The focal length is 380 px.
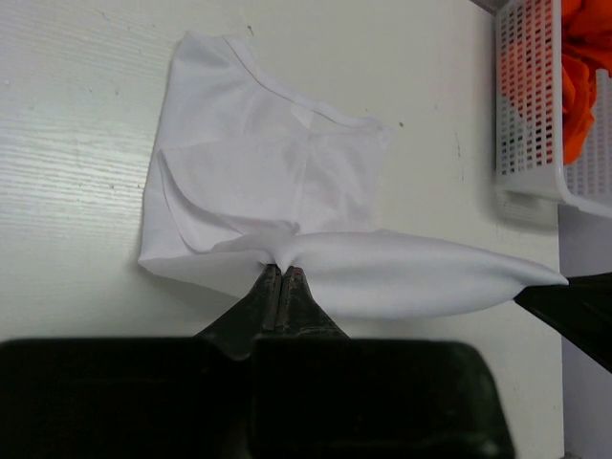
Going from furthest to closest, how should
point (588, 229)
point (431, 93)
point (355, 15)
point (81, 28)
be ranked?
point (588, 229) → point (431, 93) → point (355, 15) → point (81, 28)

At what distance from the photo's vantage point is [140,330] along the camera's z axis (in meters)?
0.289

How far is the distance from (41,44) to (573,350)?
0.832 meters

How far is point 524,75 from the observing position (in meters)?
0.497

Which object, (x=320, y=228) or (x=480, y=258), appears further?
(x=320, y=228)

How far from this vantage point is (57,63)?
0.268m

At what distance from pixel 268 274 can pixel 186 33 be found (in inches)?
10.86

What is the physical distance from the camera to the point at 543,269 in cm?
24.0

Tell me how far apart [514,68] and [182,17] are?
1.468 feet

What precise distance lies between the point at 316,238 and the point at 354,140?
260 mm

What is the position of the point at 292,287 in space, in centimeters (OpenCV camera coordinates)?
(-0.2, 1.7, 11.7)

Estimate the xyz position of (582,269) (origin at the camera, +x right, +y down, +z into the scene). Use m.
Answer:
(0.495, 0.063, 0.647)

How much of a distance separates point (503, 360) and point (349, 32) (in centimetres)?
48.8

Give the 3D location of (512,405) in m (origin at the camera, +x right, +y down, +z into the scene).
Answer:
(0.313, 0.254, 0.545)

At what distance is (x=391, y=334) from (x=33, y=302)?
0.339 meters

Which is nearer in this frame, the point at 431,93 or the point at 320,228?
the point at 320,228

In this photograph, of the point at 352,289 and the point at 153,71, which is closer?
the point at 352,289

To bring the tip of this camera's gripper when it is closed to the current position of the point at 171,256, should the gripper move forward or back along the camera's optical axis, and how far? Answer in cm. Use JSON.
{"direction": "forward", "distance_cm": 15.0}

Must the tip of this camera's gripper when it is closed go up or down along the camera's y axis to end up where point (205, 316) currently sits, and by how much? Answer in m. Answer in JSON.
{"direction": "down", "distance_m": 0.053}

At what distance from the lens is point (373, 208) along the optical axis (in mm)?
419

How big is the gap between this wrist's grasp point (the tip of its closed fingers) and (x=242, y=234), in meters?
0.192

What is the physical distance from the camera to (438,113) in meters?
0.488

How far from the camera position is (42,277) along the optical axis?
0.258 metres

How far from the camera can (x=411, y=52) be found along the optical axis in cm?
46.5

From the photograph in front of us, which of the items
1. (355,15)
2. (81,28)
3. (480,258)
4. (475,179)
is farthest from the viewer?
(475,179)

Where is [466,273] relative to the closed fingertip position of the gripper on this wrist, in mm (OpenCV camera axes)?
(100, 6, 62)

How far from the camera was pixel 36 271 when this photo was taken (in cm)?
25.6
